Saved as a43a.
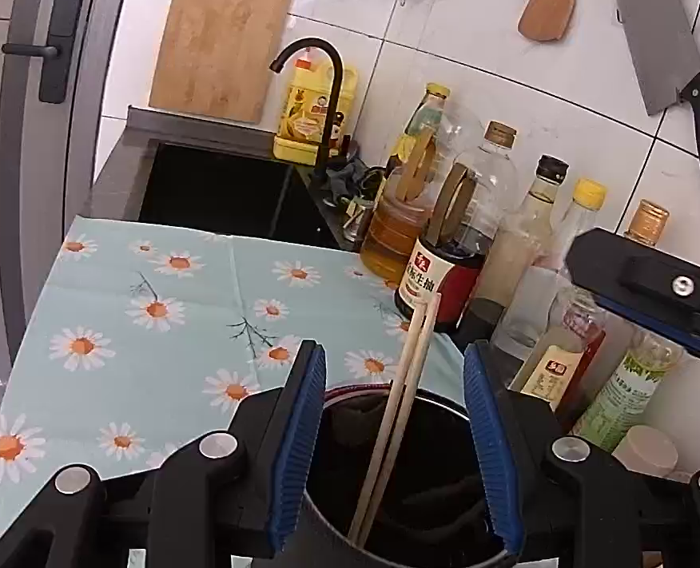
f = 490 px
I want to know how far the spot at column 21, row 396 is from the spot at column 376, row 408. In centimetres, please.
29.7 cm
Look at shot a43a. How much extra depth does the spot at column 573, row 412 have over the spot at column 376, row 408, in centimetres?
19.8 cm
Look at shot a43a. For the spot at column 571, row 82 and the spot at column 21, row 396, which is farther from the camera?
the spot at column 571, row 82
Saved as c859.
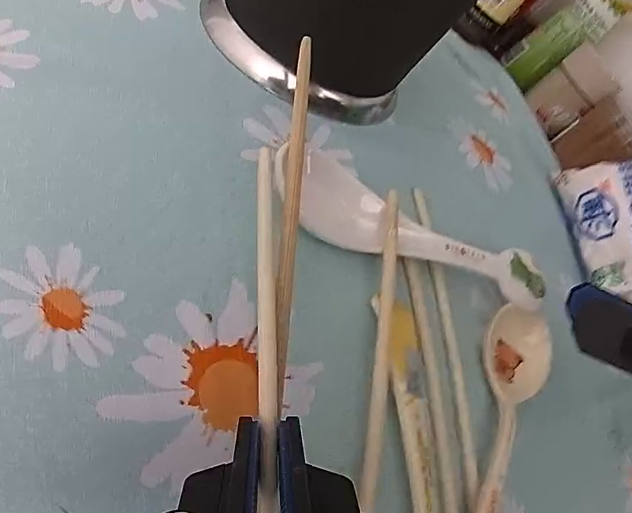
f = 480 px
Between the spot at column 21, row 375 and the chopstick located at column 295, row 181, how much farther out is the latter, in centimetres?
5.3 cm
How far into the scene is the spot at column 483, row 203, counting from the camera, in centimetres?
27.0 cm
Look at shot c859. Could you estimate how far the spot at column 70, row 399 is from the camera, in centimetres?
10.9 cm
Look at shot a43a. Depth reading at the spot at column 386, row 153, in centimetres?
96.8 cm
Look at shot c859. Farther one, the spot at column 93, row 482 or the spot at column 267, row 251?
the spot at column 267, row 251
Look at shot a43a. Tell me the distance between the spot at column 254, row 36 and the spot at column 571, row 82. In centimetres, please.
70.7 cm
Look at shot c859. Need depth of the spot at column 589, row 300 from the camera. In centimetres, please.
13.7 cm
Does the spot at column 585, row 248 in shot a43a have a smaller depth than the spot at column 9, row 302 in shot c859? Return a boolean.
false
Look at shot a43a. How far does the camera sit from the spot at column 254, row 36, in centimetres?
94.7 cm
